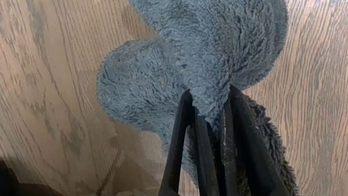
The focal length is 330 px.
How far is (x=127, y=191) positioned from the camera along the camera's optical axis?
1.800 feet

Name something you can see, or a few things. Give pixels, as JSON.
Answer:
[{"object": "dark grey-teal cloth", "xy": [203, 9]}]

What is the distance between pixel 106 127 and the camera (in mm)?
504

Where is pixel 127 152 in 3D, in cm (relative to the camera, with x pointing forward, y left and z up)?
(52.0, 7.3, -8.8)

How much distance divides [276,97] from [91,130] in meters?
0.28

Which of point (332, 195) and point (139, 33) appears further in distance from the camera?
point (332, 195)

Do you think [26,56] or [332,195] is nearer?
[26,56]

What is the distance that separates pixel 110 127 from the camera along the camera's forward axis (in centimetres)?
50.5

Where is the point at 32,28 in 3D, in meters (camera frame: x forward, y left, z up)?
(0.448, 0.190, 0.093)

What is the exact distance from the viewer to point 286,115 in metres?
0.49

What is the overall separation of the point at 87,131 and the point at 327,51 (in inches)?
14.54

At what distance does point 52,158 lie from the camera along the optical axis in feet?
1.73

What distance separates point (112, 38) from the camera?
17.69 inches

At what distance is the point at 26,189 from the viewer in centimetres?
54.3

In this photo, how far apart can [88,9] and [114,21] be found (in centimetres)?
3.6

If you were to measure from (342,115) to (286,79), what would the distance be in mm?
113

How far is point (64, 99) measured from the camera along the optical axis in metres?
0.49

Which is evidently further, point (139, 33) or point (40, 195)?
point (40, 195)
